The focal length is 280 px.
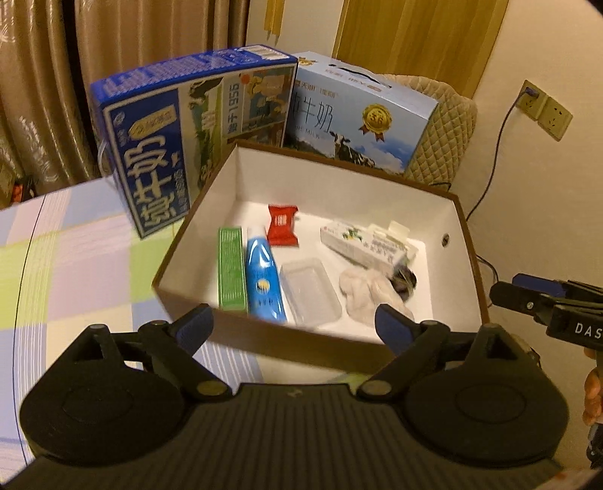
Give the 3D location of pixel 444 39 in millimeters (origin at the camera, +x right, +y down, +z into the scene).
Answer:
(358, -480, 476)

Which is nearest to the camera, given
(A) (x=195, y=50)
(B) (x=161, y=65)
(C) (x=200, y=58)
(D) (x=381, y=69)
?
(B) (x=161, y=65)

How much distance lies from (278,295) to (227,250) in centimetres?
8.7

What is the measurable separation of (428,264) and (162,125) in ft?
1.44

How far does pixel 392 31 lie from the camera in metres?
0.44

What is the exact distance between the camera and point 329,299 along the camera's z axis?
0.37 metres

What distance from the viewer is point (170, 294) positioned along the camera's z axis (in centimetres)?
22.1

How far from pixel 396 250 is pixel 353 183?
0.372 ft

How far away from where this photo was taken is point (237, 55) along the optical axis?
0.32 m

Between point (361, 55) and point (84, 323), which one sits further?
point (361, 55)

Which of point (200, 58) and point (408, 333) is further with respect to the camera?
point (200, 58)

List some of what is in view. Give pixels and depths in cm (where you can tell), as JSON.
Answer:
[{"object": "small white carton", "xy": [364, 245], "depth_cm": 37.4}, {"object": "blue tube", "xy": [264, 281], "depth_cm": 35.7}, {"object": "green carton", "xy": [231, 264], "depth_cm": 31.7}, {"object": "checked cloth-covered desk", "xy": [75, 241], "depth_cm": 35.4}, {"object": "red sachet", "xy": [283, 225], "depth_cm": 40.8}, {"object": "clear plastic tray", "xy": [311, 294]}]

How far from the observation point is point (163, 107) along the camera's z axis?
0.876 feet

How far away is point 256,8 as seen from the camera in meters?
0.81

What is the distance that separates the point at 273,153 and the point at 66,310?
0.37 meters

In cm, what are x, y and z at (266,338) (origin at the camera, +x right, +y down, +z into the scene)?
(-2.6, 9.1, 24.8)

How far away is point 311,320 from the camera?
346 mm

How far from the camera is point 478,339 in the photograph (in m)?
0.07
